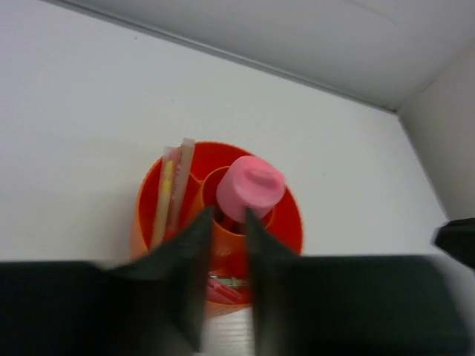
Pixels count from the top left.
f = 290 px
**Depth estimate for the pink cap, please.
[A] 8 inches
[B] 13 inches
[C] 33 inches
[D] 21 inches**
[A]

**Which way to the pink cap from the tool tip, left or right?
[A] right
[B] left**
[A]

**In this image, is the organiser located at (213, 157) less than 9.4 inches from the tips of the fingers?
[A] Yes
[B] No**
[A]

